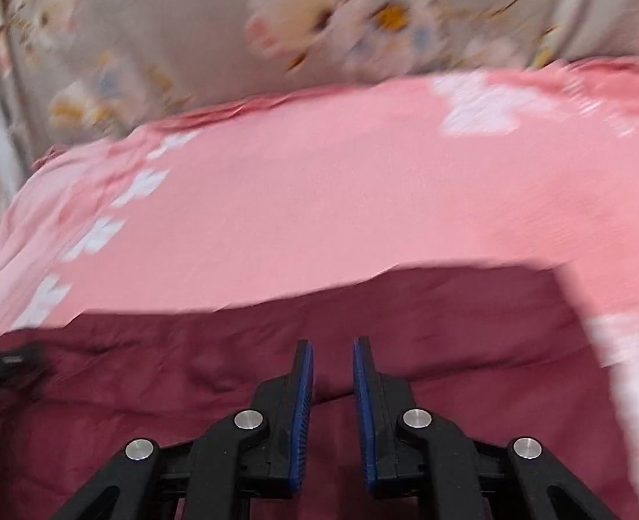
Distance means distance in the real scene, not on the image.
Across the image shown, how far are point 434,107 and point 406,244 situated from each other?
1.147 ft

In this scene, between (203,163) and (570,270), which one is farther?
(203,163)

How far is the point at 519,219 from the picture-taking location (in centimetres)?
27.4

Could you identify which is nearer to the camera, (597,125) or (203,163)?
(597,125)

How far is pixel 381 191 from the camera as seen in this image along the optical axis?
0.36m

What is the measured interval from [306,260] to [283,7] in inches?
19.00

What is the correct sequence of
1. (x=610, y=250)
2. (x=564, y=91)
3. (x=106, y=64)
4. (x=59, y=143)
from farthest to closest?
(x=59, y=143)
(x=106, y=64)
(x=564, y=91)
(x=610, y=250)

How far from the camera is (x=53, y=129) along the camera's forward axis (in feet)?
2.21

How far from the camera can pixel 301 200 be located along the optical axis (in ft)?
1.28

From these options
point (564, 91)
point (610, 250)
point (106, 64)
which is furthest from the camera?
point (106, 64)

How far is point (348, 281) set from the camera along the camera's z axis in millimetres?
273

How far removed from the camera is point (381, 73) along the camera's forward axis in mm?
631

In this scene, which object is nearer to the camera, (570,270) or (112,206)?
(570,270)

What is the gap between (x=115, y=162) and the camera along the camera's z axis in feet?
2.13

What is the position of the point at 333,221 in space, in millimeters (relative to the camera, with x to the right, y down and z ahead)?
(14, -38, 344)

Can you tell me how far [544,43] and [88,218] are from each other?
0.93 meters

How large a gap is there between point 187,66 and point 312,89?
0.26m

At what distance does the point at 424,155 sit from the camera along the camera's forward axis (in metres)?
0.40

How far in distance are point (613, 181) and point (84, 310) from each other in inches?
23.45

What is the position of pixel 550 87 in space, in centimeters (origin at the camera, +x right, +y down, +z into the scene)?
(42.9, -32.7, 51.2)

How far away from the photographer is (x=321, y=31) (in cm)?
54.8

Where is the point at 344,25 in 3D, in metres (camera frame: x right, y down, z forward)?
(0.039, -0.419, 0.539)

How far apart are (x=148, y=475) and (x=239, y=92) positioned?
2.386ft
